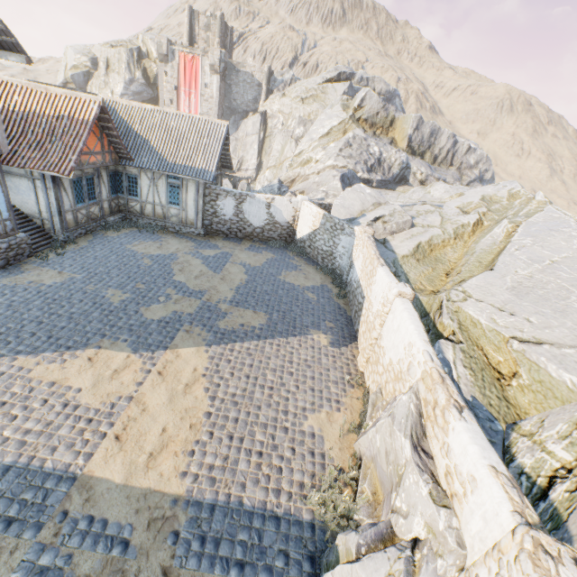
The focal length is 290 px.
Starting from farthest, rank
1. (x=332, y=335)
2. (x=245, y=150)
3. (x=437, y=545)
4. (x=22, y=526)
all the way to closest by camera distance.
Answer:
(x=245, y=150) → (x=332, y=335) → (x=22, y=526) → (x=437, y=545)

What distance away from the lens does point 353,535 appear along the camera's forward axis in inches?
184

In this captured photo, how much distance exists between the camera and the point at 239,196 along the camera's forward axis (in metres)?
17.5

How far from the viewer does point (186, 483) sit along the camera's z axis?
590 centimetres

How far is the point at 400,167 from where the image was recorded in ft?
94.8

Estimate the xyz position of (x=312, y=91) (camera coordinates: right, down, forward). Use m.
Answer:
(3.42, -28.23, 41.34)

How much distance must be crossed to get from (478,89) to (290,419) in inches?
3721

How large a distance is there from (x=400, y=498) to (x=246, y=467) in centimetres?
321

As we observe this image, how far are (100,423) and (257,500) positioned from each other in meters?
3.97

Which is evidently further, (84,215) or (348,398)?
(84,215)

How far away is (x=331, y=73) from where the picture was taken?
4328 centimetres

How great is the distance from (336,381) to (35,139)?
15.8 m

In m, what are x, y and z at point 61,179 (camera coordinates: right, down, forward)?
(-10.23, -4.90, 13.02)

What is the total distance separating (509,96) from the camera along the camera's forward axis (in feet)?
215

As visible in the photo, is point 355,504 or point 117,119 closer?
point 355,504

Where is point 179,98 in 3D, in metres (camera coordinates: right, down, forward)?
(-16.35, -28.55, 43.41)

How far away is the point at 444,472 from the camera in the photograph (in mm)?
4859

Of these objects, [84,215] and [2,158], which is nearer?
[2,158]

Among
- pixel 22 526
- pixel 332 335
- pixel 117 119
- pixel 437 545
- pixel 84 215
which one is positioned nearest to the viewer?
pixel 437 545

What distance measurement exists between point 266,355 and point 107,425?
4.65 meters

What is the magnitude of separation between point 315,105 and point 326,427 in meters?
42.9

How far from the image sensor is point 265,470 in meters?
6.43

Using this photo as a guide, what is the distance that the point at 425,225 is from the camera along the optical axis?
16.5m
